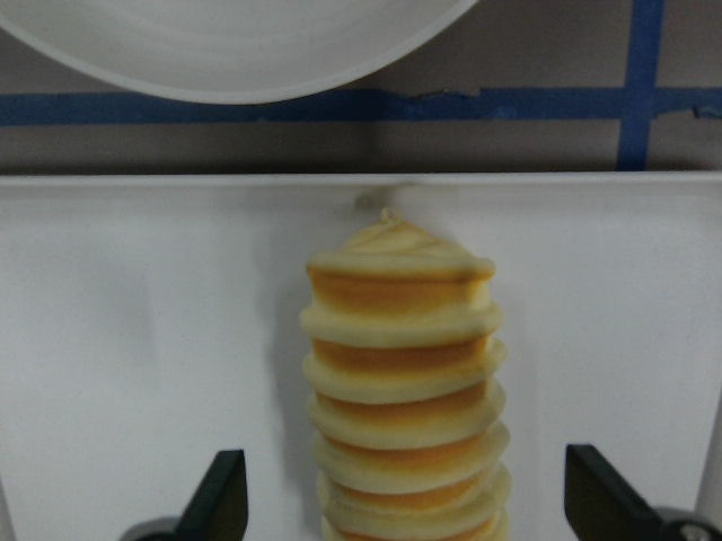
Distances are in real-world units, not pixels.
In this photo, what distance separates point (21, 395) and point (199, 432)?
0.223ft

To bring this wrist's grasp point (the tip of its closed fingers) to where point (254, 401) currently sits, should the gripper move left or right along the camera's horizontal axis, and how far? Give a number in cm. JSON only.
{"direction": "left", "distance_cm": 5.3}

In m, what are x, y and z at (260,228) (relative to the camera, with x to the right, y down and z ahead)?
(-0.035, -0.014, 0.179)

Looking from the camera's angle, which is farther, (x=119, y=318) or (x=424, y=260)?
(x=119, y=318)

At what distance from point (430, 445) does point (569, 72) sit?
4.84 inches

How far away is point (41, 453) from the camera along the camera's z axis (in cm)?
20.6

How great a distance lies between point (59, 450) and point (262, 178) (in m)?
0.138

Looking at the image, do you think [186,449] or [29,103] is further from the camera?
[186,449]

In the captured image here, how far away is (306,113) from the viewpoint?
170 mm

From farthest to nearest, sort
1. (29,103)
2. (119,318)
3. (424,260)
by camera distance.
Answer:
(119,318)
(29,103)
(424,260)

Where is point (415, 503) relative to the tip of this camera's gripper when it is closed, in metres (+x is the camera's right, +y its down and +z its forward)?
(0.004, 0.014, 0.000)

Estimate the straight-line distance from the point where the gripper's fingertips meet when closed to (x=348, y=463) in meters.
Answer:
0.017

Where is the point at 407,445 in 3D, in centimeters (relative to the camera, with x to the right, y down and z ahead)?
(1.3, 5.1, 15.1)

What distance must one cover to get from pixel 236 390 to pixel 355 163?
9.5 centimetres

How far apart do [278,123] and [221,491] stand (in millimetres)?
111

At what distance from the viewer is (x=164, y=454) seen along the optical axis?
0.206 meters

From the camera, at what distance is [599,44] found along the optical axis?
163 millimetres

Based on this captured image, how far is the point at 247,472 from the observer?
0.208 metres

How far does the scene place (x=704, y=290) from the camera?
7.30 inches

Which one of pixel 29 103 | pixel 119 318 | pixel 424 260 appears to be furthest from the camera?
pixel 119 318

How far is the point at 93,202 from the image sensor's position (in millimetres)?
176

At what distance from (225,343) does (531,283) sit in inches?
4.42

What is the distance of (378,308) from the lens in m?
0.148

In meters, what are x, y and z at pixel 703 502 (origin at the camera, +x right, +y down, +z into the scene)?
(0.138, 0.094, 0.211)

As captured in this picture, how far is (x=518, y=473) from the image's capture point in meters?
0.208

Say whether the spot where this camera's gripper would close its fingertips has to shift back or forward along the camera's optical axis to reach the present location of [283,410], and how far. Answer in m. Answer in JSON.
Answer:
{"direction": "forward", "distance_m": 0.040}
